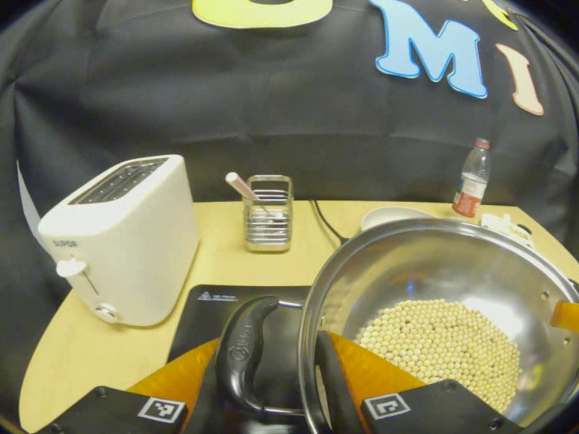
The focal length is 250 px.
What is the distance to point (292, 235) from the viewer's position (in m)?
0.456

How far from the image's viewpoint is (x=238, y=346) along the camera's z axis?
0.107 m

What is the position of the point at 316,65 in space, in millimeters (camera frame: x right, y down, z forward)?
(64, -361, 428)

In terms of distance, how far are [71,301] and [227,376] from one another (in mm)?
365

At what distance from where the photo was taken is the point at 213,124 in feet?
1.543

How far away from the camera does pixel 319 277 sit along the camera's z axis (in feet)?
0.516

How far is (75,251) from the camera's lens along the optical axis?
16.9 centimetres

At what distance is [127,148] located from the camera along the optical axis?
458 millimetres

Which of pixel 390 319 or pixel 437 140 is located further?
pixel 437 140

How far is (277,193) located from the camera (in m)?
0.423

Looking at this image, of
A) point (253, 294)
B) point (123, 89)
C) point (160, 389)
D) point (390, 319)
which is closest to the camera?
point (160, 389)

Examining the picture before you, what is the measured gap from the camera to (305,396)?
8.8cm

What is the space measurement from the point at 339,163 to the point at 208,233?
1.094 feet

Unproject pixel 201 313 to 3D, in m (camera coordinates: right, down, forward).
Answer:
(-0.088, 0.111, 0.223)

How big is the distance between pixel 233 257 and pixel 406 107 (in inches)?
20.92

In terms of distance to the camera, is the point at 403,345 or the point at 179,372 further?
the point at 403,345

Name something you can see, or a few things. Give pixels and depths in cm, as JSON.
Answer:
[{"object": "pot", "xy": [441, 290], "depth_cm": 23.1}, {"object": "induction cooktop", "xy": [215, 308], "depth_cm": 23.0}]

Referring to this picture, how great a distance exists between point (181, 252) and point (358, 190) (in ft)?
1.429
